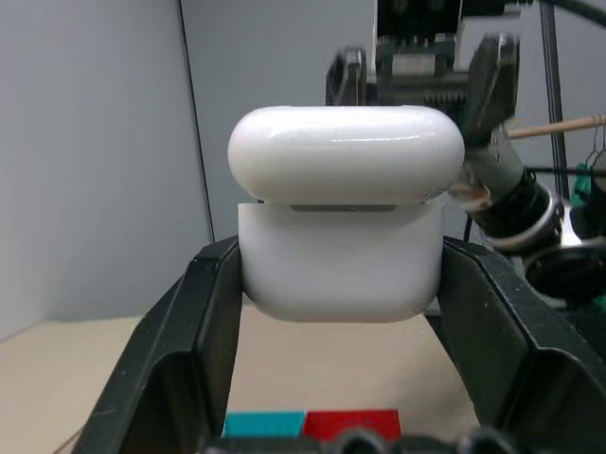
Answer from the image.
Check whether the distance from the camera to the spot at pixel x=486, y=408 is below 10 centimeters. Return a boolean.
true

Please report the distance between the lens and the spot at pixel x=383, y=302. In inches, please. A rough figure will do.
3 inches

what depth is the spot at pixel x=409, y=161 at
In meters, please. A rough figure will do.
0.07 meters

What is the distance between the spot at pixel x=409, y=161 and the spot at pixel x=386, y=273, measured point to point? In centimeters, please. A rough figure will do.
3 centimeters

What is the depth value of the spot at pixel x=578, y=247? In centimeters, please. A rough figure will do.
29 centimeters

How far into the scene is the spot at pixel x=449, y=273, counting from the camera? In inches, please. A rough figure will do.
3 inches

